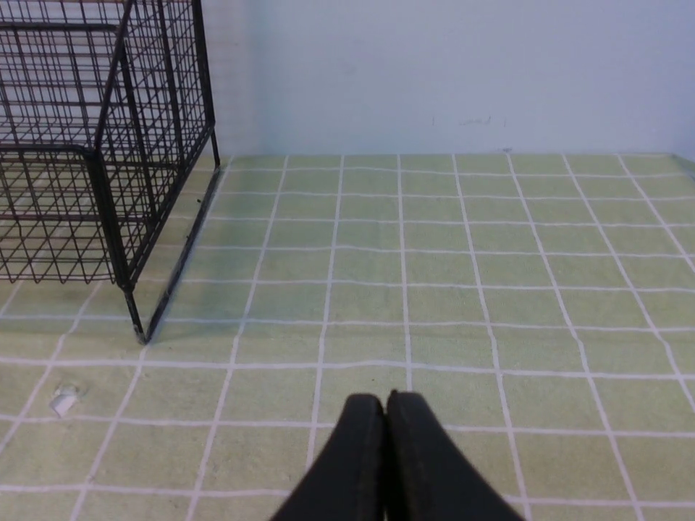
> What's the distance from my viewpoint to point column 308, row 87?
a) 189.9 in
b) 26.3 in
c) 98.3 in
d) 50.9 in
b) 26.3 in
> How much more depth does point column 163, row 189 have than point column 56, row 341?
a) 2.7 in
b) 9.0 in
c) 4.9 in
d) 1.5 in
a) 2.7 in
> What's the camera-distance offset of point column 539, row 53 beyond point column 558, row 411?
a) 9.9 in
b) 5.1 in
a) 9.9 in
> Need depth of point column 165, row 250 from the camera.
a) 44.8 in
b) 21.1 in
b) 21.1 in
> Tell me the distance between the camera and point column 60, row 306.
a) 5.3 in
b) 8.0 in
c) 18.7 in
d) 12.3 in
c) 18.7 in
> From point column 56, row 341, how far is point column 165, row 250?
a) 2.4 in
b) 4.8 in
b) 4.8 in
